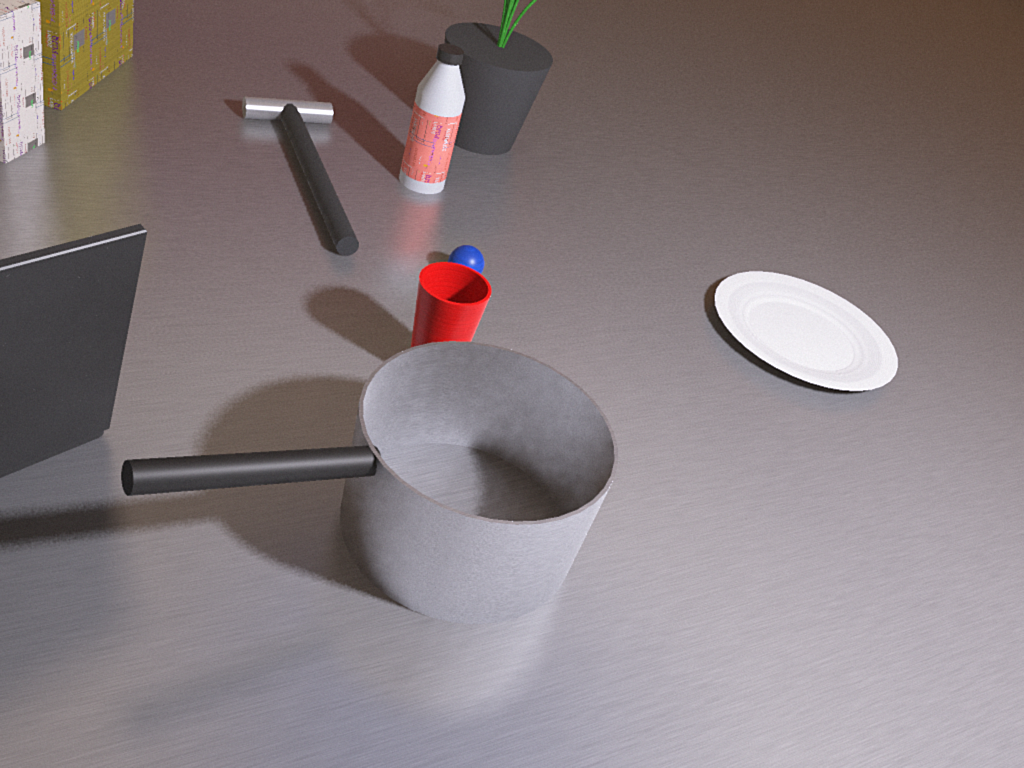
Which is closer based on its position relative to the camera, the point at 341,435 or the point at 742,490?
the point at 341,435

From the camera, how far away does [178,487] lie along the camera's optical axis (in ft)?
2.011

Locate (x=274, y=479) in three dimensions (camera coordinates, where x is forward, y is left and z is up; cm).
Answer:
(65.3, 15.5, -6.2)

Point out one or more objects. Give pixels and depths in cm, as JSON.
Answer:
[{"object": "plate", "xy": [806, 331], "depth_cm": 120.7}, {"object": "cup", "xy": [443, 313], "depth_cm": 89.2}]

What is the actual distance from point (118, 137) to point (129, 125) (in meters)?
0.034

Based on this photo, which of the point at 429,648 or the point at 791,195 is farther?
the point at 791,195

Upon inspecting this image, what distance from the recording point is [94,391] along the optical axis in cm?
74.7

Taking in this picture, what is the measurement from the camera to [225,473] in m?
0.630

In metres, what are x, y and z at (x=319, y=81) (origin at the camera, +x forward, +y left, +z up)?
(1.403, 0.269, 0.423)

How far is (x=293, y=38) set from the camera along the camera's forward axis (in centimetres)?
149.3

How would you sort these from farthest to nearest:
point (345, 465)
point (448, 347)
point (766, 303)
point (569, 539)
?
point (766, 303), point (448, 347), point (569, 539), point (345, 465)

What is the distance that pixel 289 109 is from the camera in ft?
4.136

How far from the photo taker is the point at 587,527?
2.459 feet

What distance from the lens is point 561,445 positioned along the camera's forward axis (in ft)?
2.785

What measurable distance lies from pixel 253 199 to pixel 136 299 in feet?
0.764

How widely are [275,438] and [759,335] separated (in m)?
0.595

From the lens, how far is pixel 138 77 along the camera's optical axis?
4.190 feet

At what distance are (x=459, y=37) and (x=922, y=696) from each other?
946 mm
